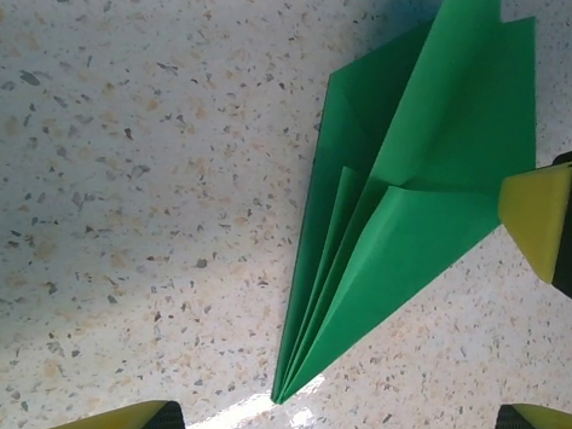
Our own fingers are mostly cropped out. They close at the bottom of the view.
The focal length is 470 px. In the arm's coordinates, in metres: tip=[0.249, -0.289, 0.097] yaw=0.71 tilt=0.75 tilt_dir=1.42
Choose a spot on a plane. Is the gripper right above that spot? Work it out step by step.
Plane: pixel (410, 206)
Spot straight below the gripper: (198, 348)
Error right in the image ≈ 0.083 m
Error up in the image ≈ 0.052 m
Image right, in the arm's axes = (cos(yaw), sin(yaw)) = (cos(0.71), sin(0.71)) = (0.758, 0.652)
Image up, in the arm's axes = (-sin(yaw), cos(yaw)) = (-0.652, 0.758)
Move = error right × image right + error up × image up = 0.083 × (0.758, 0.652) + 0.052 × (-0.652, 0.758) = (0.029, 0.094) m
Goal = tip + move = (0.249, -0.289) + (0.029, 0.094) = (0.278, -0.195) m
Distance to move = √(0.029² + 0.094²) = 0.098 m
Lined up (within 0.02 m)? 0.098 ≥ 0.02, so no
